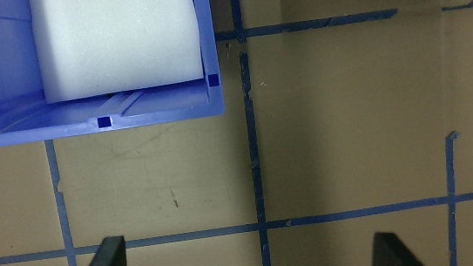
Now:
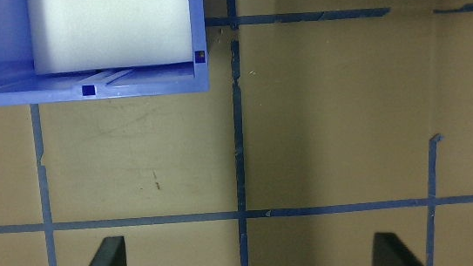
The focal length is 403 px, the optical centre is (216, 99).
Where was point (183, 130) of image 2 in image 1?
[197, 146]
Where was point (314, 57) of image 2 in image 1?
[324, 64]
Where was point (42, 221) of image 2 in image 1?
[63, 246]
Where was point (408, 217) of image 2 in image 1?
[429, 216]
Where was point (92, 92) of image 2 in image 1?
[108, 124]
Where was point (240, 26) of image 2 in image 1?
[248, 39]
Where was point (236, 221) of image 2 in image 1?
[257, 232]
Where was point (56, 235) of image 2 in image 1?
[78, 260]
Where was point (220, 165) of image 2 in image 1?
[237, 178]
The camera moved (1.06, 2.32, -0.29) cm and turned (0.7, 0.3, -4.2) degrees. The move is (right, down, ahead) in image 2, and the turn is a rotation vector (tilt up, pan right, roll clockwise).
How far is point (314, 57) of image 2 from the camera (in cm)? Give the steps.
In image 1: (324, 64)
Lens distortion: small
Corrected for the turn = (324, 64) rotated by (-0.7, -0.3, 4.2) degrees = (324, 77)
Disparity in y = 77 - 57 = 20 px
Pixels from centre = 77 - 99 = -22 px
Depth = (focal length × move down - pixels from centre × move ahead) / disparity = (403 × 2.32 - (-22) × (-0.29)) / 20 = (934.96 - 6.38) / 20 = 928.58 / 20 = 46.4 cm
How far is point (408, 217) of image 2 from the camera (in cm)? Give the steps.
In image 1: (429, 216)
Lens distortion: small
Corrected for the turn = (429, 216) rotated by (-0.7, -0.3, 4.2) degrees = (418, 236)
Disparity in y = 236 - 217 = 19 px
Pixels from centre = 236 - 99 = 137 px
Depth = (focal length × move down - pixels from centre × move ahead) / disparity = (403 × 2.32 - 137 × (-0.29)) / 19 = (934.96 - (-39.73)) / 19 = 974.69 / 19 = 51.3 cm
